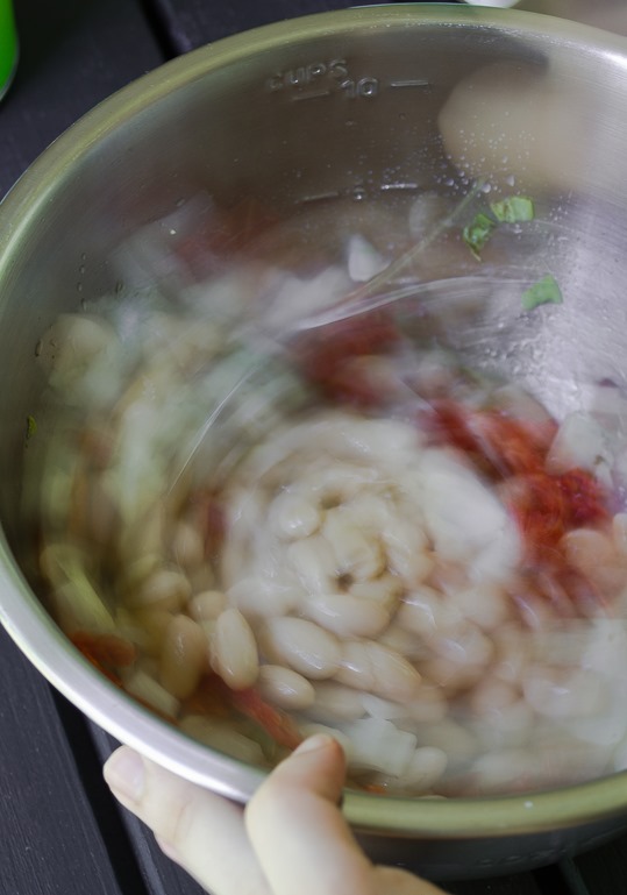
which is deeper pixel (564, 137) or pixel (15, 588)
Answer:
pixel (564, 137)
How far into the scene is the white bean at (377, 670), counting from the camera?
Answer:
around 34.0cm
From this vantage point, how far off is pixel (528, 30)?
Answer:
around 36.9cm
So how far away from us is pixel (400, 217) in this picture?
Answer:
around 41.2cm
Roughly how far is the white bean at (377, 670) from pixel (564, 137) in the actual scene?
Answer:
around 14.4cm
